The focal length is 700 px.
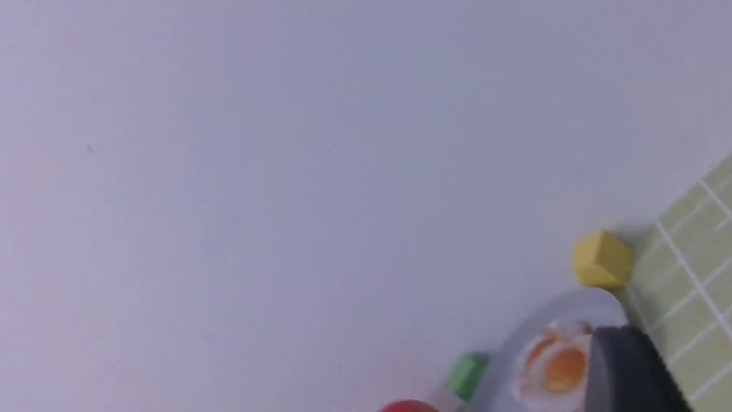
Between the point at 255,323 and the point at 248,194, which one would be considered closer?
the point at 248,194

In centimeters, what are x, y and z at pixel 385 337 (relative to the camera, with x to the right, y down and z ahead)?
(1.9, 12.4, 65.5)

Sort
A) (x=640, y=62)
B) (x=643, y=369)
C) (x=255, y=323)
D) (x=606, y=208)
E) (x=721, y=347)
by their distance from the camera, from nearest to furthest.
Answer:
(x=643, y=369) < (x=721, y=347) < (x=640, y=62) < (x=606, y=208) < (x=255, y=323)

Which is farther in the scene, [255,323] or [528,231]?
[255,323]

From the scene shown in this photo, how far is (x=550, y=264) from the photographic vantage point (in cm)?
60.5

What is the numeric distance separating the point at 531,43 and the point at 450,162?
0.115 metres

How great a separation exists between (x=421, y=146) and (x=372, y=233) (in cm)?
9.1

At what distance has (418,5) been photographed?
0.522 meters

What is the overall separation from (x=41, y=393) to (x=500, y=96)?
0.529m

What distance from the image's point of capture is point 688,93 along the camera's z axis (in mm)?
530

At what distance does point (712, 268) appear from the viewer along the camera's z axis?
1.494ft

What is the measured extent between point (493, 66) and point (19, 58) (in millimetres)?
370

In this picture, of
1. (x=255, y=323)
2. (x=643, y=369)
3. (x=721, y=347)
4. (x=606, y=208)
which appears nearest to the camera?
(x=643, y=369)

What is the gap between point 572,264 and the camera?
60.1 cm

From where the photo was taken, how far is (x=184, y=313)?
0.662m

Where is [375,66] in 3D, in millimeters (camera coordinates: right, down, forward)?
(8, -108, 545)

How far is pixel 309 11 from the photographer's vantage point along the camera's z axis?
1.745ft

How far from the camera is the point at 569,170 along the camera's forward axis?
56.7cm

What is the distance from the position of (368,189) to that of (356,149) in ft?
0.123

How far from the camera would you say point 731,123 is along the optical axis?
0.532 m

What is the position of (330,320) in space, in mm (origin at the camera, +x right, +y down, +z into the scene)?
(-32, 107, 653)

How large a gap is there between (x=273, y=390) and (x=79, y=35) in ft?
1.191
